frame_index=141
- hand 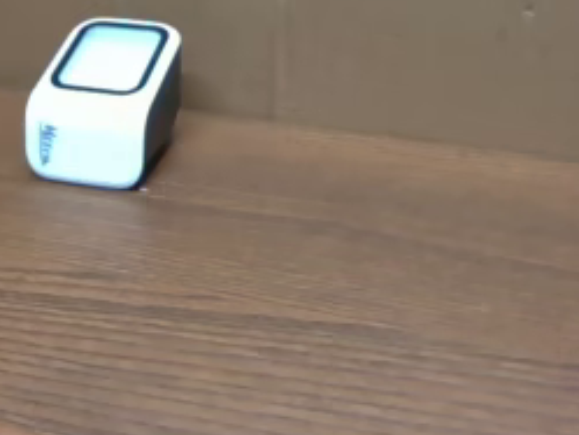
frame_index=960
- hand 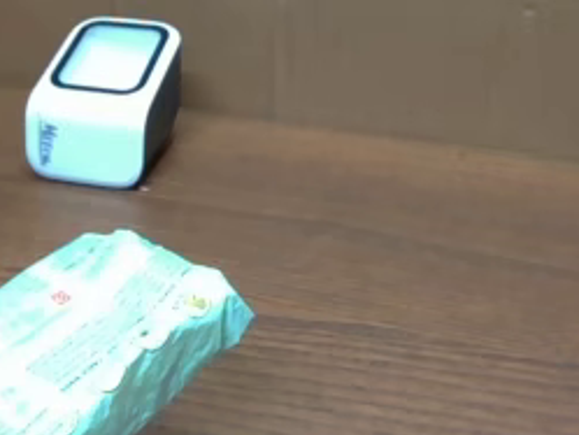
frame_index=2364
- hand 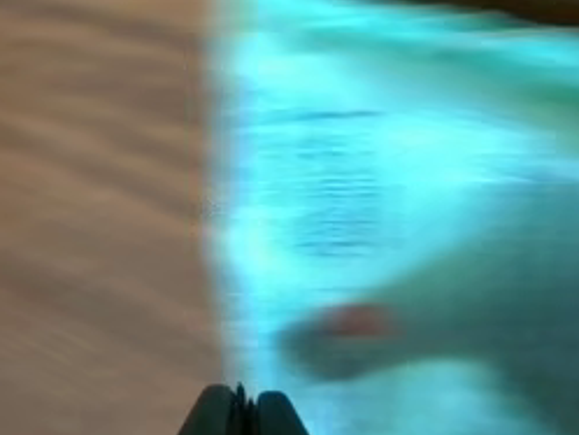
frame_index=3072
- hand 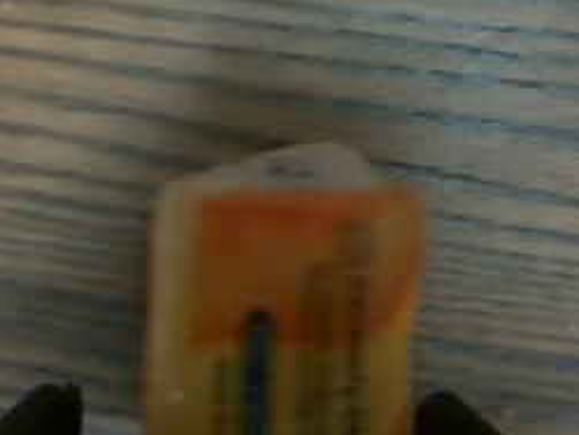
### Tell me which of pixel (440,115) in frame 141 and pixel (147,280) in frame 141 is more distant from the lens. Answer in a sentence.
I'd go with pixel (440,115) in frame 141.

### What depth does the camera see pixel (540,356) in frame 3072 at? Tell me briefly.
Looks like 5 inches.

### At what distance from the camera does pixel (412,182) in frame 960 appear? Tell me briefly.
22 inches or so.

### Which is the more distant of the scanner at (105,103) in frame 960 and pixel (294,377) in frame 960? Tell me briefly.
The scanner at (105,103) in frame 960, I'd say.

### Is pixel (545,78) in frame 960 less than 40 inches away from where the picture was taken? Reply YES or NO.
YES

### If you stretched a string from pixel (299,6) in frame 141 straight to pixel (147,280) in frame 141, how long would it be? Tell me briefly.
Roughly 11 inches in a straight line.

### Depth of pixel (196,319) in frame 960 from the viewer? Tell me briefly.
9 inches from the camera.

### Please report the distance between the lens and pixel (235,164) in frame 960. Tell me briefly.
Depth: 23 inches.

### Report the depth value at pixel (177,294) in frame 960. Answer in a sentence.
It's roughly 9 inches from the lens.

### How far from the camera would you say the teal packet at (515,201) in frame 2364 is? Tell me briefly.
About 4 inches.

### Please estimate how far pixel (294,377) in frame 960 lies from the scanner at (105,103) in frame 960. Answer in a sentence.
It comes to 9 inches.

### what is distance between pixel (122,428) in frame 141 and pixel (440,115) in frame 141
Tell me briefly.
15 inches or so.

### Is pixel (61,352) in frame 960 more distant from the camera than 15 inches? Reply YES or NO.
NO

